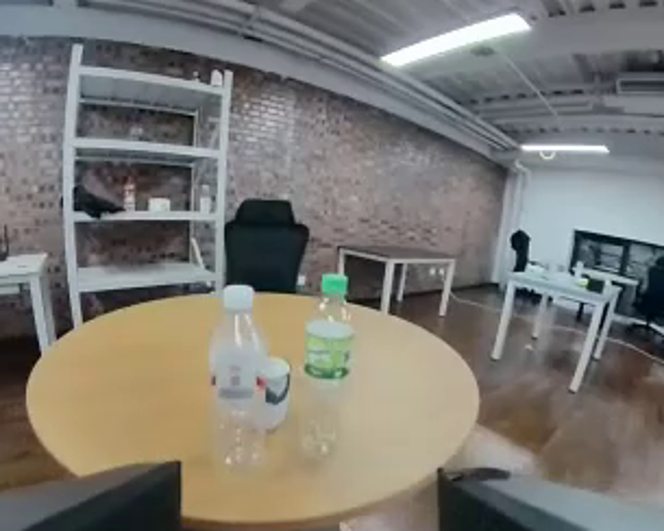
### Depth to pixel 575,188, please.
Around 4.83 m

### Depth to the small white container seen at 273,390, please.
Around 0.42 m

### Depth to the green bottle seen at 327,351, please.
Around 0.38 m

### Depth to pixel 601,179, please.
Around 4.48 m

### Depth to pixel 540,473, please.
Around 1.27 m

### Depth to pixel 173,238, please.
Around 2.56 m

